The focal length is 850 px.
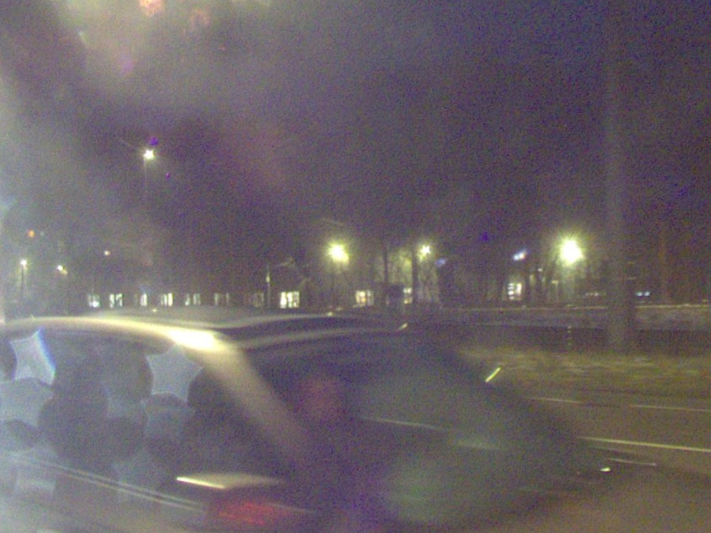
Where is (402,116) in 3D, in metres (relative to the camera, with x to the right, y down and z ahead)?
(3.12, -10.36, 62.17)

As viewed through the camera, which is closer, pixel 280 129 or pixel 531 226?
pixel 531 226

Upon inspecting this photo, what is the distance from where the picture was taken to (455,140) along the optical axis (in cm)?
5411

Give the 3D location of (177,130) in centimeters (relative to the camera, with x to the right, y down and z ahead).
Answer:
(-1322, -986, 6173)

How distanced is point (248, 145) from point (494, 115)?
18.5 metres

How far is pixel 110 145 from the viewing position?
65981 mm

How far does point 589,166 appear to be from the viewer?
46.2 meters

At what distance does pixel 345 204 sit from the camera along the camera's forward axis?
6769cm

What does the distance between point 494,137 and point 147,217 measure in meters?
29.3

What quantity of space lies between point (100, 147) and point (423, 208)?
27.6 meters

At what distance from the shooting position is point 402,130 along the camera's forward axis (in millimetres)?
62247

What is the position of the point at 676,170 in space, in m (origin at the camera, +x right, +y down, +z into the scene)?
(17.62, -5.18, 51.60)

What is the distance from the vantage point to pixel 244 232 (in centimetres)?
6227

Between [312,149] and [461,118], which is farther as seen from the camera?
[312,149]

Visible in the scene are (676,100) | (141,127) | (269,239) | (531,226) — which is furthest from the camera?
(141,127)

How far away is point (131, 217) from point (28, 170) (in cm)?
1581

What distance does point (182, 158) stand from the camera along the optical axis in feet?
200

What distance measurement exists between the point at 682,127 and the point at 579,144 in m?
5.36

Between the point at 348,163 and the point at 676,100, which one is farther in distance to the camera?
the point at 348,163

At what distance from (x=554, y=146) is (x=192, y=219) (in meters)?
25.3

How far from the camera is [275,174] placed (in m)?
61.1

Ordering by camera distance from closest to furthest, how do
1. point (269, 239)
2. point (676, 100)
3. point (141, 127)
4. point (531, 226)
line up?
point (676, 100) → point (531, 226) → point (269, 239) → point (141, 127)

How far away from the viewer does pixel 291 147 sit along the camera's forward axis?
6777 cm
